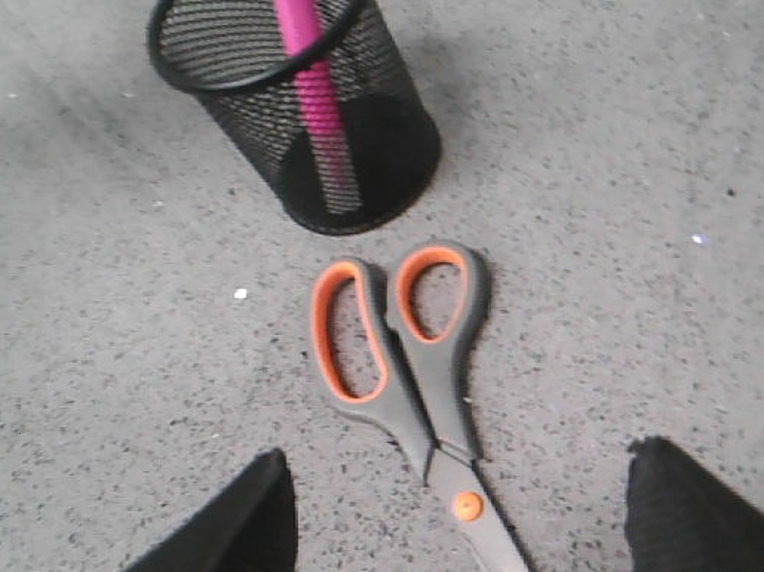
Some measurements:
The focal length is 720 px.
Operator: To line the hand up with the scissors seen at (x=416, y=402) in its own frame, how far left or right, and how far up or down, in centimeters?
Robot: left 1.7 centimeters, then down 6.0 centimeters
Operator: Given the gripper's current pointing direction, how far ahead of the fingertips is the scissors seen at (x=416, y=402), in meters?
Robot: 0.144 meters
